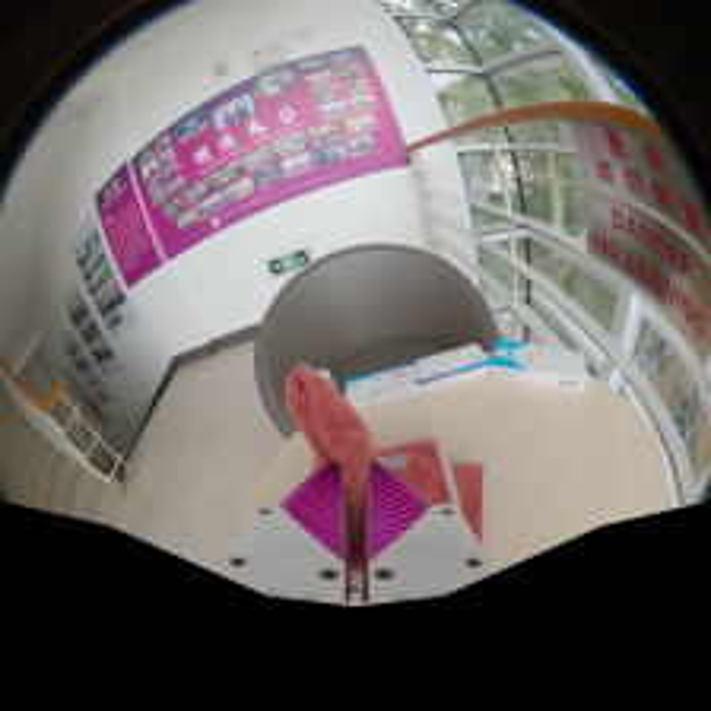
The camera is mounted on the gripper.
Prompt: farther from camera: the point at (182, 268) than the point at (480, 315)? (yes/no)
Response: Yes

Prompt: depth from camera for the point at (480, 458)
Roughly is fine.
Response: About 287 millimetres

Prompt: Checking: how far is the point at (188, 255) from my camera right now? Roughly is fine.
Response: About 1973 millimetres

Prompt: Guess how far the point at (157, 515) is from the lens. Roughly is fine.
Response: About 1136 millimetres

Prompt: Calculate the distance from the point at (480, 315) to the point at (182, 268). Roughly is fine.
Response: About 2379 millimetres

